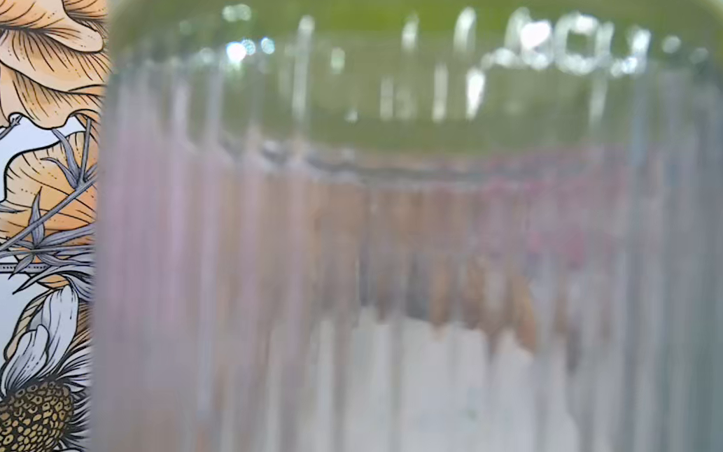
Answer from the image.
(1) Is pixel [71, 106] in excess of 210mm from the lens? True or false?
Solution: True.
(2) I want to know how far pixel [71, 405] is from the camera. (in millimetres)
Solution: Pixel [71, 405] sits about 514mm away.
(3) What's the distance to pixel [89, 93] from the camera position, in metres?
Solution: Maybe 0.508m.
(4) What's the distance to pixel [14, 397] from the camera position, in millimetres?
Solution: I'd say 473mm.
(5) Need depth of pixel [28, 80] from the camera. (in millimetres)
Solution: About 468mm from the camera.
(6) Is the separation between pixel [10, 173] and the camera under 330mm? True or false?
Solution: False.
